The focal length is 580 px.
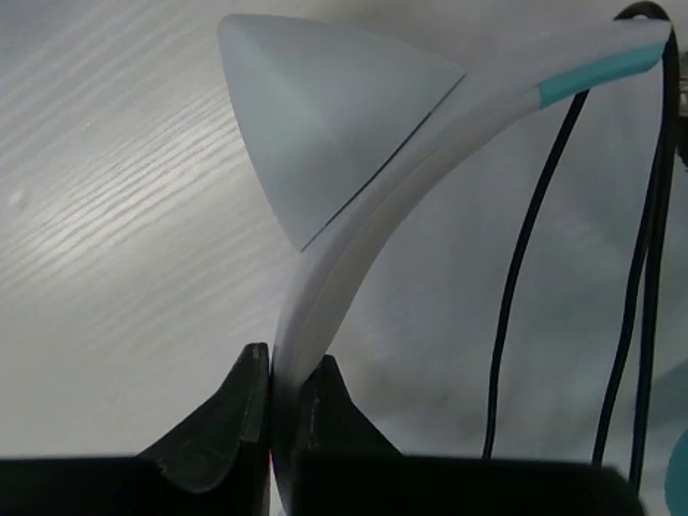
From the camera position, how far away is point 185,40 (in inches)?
7.09

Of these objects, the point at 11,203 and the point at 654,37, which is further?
the point at 11,203

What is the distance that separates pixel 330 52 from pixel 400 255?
0.098 m

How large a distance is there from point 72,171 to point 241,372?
0.112 meters

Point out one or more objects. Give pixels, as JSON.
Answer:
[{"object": "band", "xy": [331, 271]}, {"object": "loose cable", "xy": [512, 278]}]

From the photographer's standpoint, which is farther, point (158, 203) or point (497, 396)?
point (497, 396)

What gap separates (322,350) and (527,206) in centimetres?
10.8

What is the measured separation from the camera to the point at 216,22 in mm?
179

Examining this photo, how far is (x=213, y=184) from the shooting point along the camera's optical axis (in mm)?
193

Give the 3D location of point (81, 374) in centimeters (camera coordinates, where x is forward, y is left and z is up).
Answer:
(21.1, 10.0, -4.4)

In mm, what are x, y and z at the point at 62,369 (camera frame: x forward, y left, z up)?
(211, 107, -42)

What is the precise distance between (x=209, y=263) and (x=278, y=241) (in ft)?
0.084

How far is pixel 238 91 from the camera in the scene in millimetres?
122

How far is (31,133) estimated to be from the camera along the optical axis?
0.186 meters

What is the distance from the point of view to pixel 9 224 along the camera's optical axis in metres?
0.194

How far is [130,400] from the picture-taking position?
215 millimetres

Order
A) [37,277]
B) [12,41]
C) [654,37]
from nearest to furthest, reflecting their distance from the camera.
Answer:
1. [654,37]
2. [12,41]
3. [37,277]

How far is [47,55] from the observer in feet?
0.590
